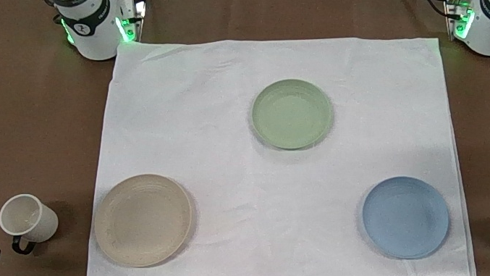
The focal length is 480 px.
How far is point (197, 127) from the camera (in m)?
1.206
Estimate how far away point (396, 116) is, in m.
1.214
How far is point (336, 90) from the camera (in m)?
1.237
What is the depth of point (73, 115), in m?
1.239
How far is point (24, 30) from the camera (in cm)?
133.7
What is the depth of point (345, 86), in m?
1.241
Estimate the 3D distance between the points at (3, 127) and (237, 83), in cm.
60.8
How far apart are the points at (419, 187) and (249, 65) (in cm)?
54.5
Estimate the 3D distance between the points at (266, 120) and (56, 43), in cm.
63.1
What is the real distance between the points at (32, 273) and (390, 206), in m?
0.842
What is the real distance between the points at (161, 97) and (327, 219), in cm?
53.6
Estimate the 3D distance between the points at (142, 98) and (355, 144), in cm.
56.1
